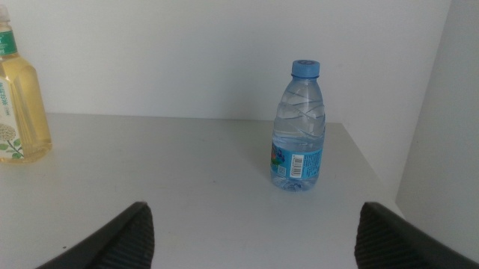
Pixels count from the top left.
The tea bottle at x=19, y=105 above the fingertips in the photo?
yes
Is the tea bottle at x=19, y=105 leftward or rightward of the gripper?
left
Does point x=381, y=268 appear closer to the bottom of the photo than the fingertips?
yes
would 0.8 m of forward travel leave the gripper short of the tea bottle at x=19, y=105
no
